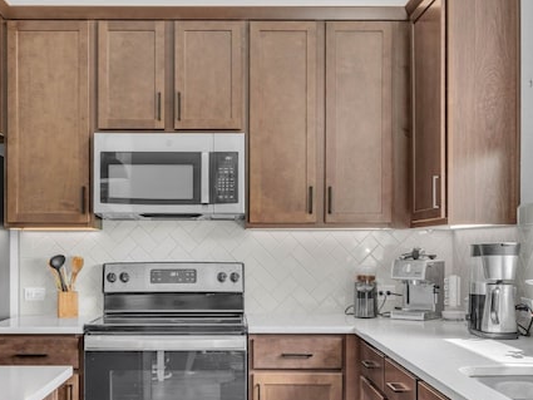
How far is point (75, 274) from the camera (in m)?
3.44
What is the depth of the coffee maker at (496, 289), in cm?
251.6
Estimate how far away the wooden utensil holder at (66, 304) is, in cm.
341.3
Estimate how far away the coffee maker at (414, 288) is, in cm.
319.7
